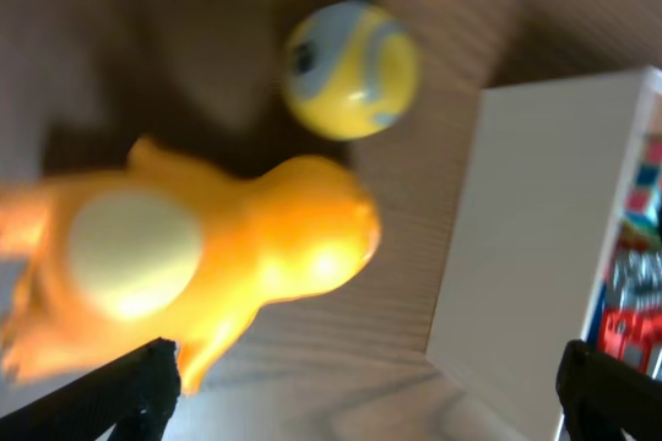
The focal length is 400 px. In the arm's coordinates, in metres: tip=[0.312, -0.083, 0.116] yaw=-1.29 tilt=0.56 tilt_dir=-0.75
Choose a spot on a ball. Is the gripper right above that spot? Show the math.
Ball: at (350, 69)
Where the gripper would land: (273, 277)
Gap right in the image ~ 0.033 m
Gap up in the image ~ 0.081 m
Image right, in the arm's axes = (cos(yaw), sin(yaw)) = (cos(-1.29), sin(-1.29)) = (0.277, -0.961)
Image up, in the arm's axes = (-sin(yaw), cos(yaw)) = (0.961, 0.277)
Move = gap right * image right + gap up * image up = 0.033 * (0.277, -0.961) + 0.081 * (0.961, 0.277) = (0.087, -0.009) m
Goal = tip + move = (0.312, -0.083) + (0.087, -0.009) = (0.399, -0.092) m
Length of the move = sqrt(0.087**2 + (-0.009)**2) = 0.087 m
Lined up (within 0.02 m)? 0.087 >= 0.02, so no
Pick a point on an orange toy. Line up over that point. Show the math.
Orange toy: at (213, 262)
Where the gripper would land: (273, 277)
Gap right in the image ~ -0.022 m
Gap up in the image ~ 0.010 m
Image right, in the arm's axes = (cos(yaw), sin(yaw)) = (cos(-1.29), sin(-1.29)) = (0.277, -0.961)
Image up, in the arm's axes = (-sin(yaw), cos(yaw)) = (0.961, 0.277)
Move = gap right * image right + gap up * image up = -0.022 * (0.277, -0.961) + 0.010 * (0.961, 0.277) = (0.004, 0.024) m
Goal = tip + move = (0.312, -0.083) + (0.004, 0.024) = (0.316, -0.059) m
Length of the move = sqrt(0.004**2 + 0.024**2) = 0.024 m
Already lined up (within 0.02 m)? 0.024 >= 0.02, so no
